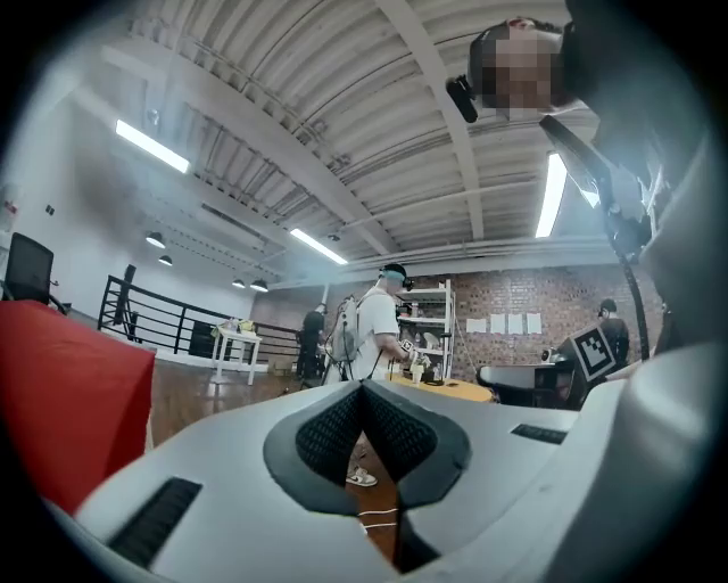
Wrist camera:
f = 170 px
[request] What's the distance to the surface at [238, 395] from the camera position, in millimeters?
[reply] ~1662 mm
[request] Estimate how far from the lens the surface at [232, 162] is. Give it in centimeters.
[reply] ~173.3 cm
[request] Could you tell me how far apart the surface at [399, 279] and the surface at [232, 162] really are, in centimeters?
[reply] ~276.1 cm
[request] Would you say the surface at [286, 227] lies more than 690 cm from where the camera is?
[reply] No
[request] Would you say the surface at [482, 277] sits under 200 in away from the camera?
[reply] Yes
